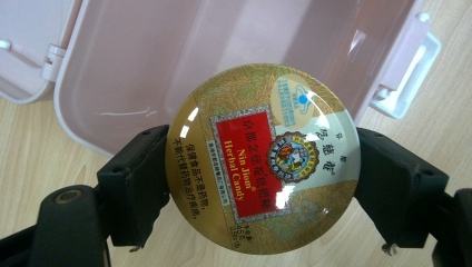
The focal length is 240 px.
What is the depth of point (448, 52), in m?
0.218
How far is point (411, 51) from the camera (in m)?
0.108
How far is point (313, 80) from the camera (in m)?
0.082
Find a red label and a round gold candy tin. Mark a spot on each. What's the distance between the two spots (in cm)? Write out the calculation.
Red label: pixel (245, 135), depth ~ 8.3 cm
Round gold candy tin: pixel (263, 152), depth ~ 8.4 cm
Offset in the image plane ~ 0.9 cm
Depth offset = 8.4 - 8.3 = 0.1 cm
Distance = sqrt(offset in the image plane**2 + depth offset**2) = sqrt(0.9**2 + 0.1**2) = 0.9 cm
